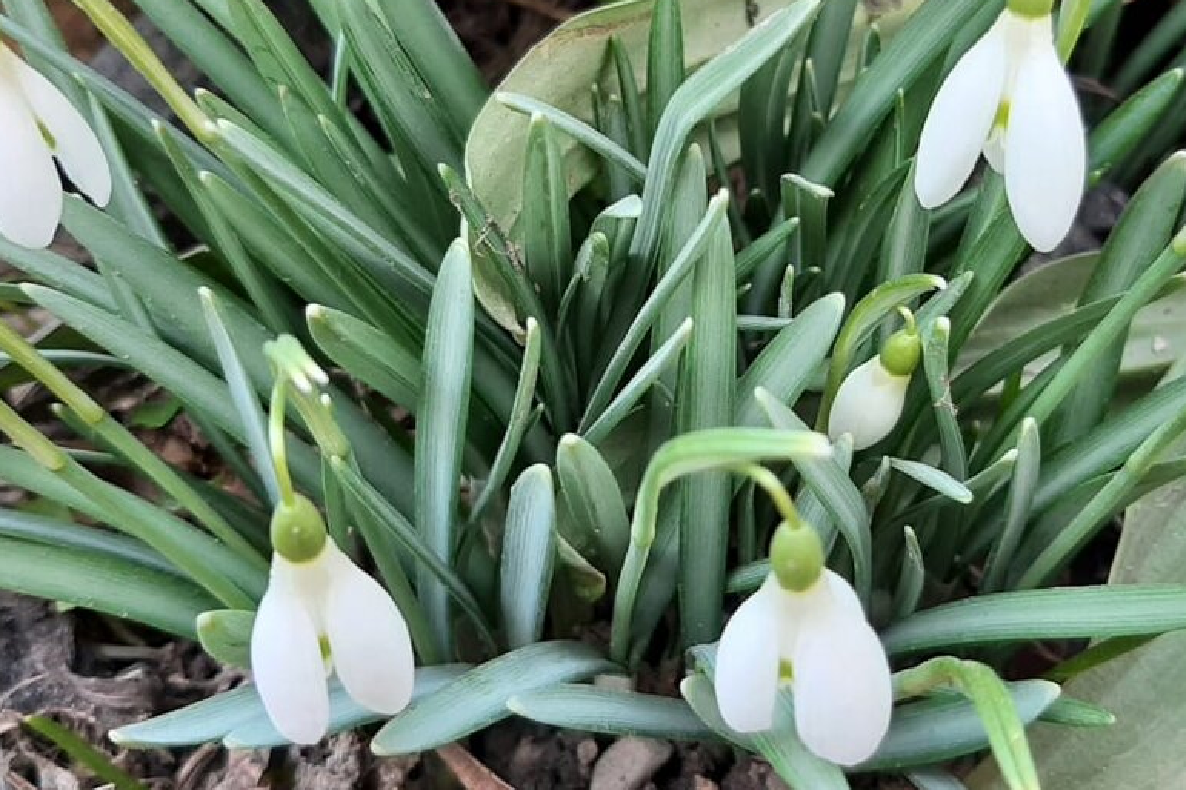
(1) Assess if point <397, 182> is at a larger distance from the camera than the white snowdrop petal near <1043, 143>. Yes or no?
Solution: Yes.
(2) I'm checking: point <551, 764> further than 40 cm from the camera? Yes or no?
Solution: No.
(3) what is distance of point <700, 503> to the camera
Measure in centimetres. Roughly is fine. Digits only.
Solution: 24
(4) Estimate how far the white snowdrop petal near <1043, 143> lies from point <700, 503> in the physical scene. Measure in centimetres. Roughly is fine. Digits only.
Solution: 5
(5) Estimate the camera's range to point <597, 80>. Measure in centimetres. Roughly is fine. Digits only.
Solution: 28
